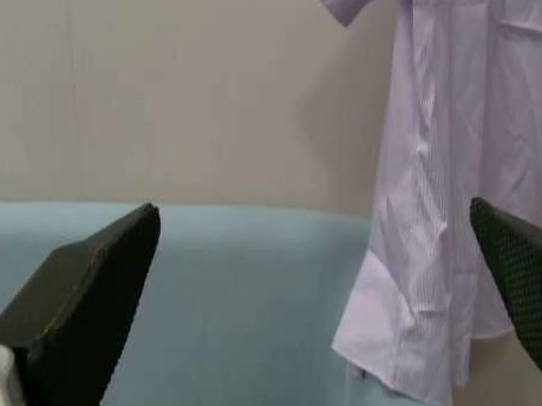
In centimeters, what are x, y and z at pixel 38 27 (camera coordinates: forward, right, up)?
(73.0, -43.1, 24.3)

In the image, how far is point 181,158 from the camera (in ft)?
2.512

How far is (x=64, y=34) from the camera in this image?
0.732 metres

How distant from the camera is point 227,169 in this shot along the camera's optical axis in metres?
0.769

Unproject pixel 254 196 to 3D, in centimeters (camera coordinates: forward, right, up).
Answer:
(77.9, -3.3, 1.0)

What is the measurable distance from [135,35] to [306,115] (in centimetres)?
33.9

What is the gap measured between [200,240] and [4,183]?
1.340 ft

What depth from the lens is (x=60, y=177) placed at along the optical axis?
77.5cm

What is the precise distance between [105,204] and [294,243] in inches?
14.88

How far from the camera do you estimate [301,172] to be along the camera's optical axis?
769 mm

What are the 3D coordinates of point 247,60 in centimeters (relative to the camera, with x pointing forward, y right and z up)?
(73.5, -4.4, 20.1)

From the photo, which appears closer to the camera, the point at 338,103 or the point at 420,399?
the point at 420,399

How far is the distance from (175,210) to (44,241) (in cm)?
24.9

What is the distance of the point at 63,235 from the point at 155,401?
0.299 m

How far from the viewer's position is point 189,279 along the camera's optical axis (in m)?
0.725

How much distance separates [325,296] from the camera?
0.697 meters

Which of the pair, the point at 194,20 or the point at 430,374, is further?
the point at 194,20

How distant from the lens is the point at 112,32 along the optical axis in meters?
0.730

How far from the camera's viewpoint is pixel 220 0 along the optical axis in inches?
28.26

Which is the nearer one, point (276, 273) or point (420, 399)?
point (420, 399)

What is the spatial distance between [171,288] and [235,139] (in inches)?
9.66
